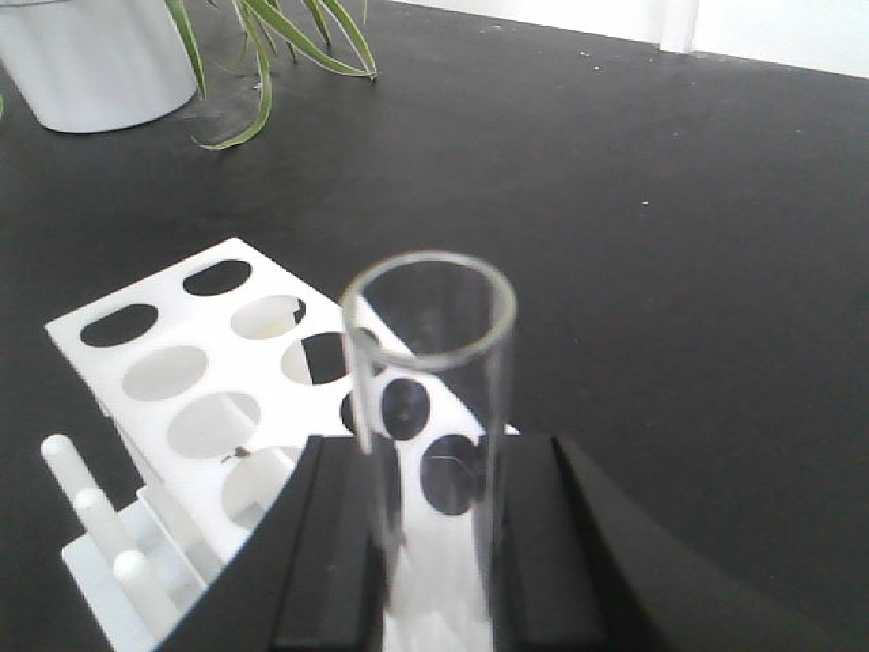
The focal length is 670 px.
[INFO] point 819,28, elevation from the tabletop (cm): 3.4
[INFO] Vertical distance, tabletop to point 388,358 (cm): 16.7
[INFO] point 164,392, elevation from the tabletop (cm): 9.2
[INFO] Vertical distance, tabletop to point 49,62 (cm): 6.7
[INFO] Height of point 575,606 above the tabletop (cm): 14.4
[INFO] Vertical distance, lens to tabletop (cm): 22.2
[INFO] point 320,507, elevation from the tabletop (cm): 14.3
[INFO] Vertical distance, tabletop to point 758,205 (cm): 0.0
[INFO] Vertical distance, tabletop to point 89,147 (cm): 0.0
